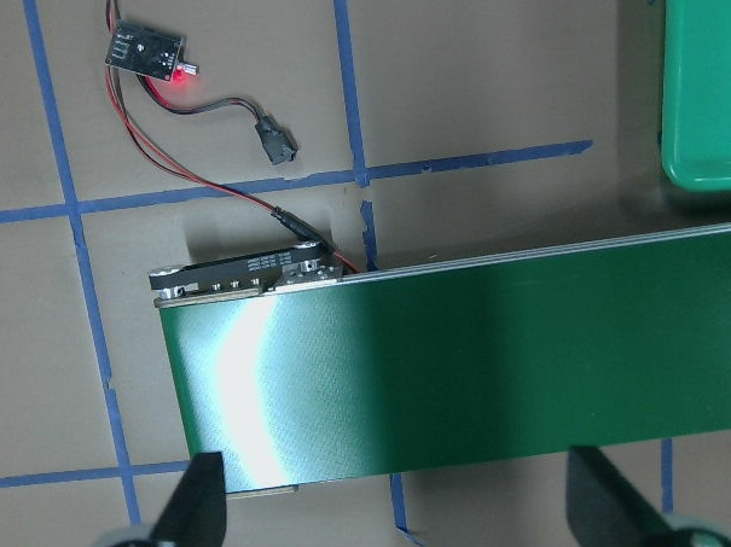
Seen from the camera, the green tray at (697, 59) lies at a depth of 43.2 centimetres.
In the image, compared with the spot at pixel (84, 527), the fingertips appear higher.
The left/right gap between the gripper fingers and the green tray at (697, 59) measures 25.6 centimetres to the right.
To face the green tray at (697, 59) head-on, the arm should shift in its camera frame up.
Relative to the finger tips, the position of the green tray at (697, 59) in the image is higher.
